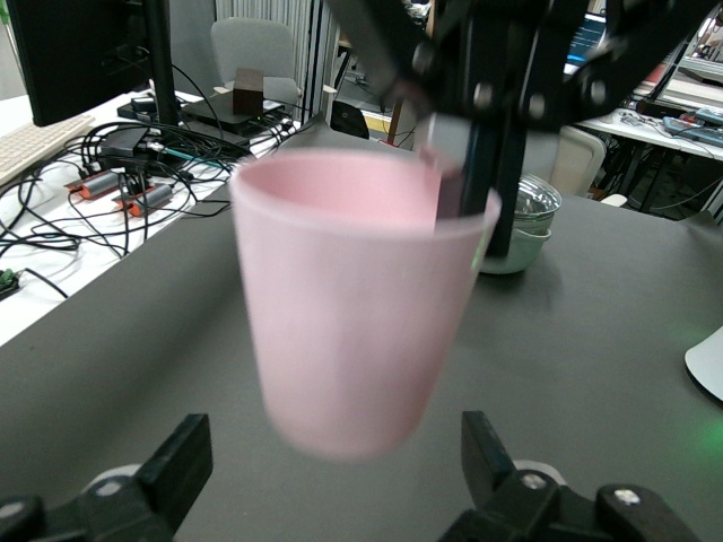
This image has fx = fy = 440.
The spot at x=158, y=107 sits 0.945 metres from the camera.
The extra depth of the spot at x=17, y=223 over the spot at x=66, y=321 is 0.154 metres.
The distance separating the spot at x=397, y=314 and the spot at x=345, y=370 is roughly 0.034 metres.
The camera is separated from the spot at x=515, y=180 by 0.203 metres.
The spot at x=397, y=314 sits 0.166 metres from the camera.
